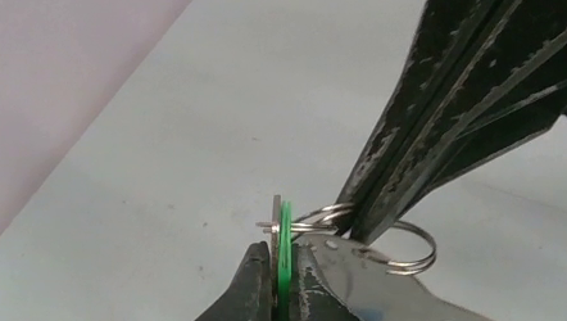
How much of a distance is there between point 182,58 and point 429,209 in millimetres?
380

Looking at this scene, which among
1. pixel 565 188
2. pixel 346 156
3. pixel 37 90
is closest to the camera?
pixel 565 188

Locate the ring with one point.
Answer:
(412,252)

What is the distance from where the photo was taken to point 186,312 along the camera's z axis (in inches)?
19.87

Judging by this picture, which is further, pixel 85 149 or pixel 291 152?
pixel 85 149

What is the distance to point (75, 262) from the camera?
0.588 meters

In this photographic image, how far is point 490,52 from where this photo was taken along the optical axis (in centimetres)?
12.7

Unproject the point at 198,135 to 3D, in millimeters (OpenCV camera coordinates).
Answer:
(-95, -27, 619)

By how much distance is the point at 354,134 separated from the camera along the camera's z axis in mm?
542

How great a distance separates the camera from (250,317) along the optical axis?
0.092 m

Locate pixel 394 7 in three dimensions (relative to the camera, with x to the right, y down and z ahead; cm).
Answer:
(12.2, -16.7, 61.1)

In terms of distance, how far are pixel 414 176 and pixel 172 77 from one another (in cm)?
58.6

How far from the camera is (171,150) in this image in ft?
2.042

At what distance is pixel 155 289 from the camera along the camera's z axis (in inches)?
20.92

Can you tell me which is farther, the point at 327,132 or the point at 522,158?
the point at 327,132

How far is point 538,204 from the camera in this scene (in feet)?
1.440

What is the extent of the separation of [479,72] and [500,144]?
4.8 centimetres

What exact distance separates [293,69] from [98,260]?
293 mm
